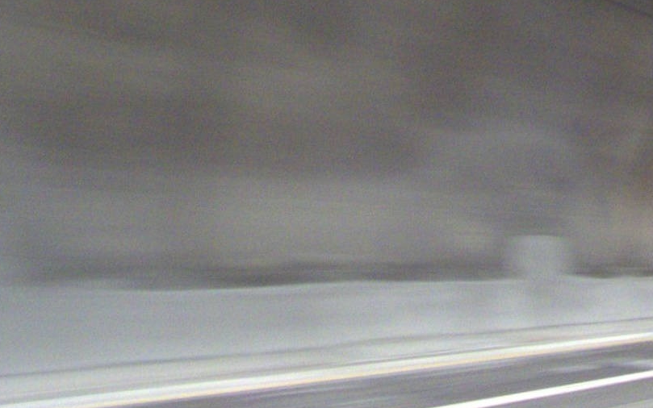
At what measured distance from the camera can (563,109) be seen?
14.1m

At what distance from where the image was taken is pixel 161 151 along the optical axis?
10.0m

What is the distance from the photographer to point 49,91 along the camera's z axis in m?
9.20

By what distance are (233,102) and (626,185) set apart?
900 centimetres

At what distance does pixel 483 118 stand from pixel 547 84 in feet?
4.66

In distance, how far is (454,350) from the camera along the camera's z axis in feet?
35.9

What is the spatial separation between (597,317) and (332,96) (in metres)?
7.11

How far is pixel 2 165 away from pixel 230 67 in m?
2.90

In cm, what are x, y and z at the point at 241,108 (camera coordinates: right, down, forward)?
(-107, -118, 1055)

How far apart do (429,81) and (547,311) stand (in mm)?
4735

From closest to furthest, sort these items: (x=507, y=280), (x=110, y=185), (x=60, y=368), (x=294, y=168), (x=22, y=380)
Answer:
(x=22, y=380) → (x=60, y=368) → (x=110, y=185) → (x=294, y=168) → (x=507, y=280)

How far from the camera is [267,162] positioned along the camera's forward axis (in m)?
10.9

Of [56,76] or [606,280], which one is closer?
[56,76]

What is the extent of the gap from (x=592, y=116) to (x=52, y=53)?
9.55 m

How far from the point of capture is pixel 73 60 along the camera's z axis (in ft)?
30.3

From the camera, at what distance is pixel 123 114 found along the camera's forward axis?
9.68m

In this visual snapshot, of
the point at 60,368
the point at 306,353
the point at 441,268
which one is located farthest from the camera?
the point at 441,268

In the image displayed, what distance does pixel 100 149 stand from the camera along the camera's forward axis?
9.61 metres

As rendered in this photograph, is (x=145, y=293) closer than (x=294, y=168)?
Yes

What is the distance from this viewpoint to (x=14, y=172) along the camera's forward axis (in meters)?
9.06

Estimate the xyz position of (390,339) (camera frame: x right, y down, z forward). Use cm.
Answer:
(95, 193, 1177)

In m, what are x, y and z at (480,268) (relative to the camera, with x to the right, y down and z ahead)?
(2.60, 1.03, 13.27)

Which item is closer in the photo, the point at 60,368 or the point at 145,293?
the point at 60,368
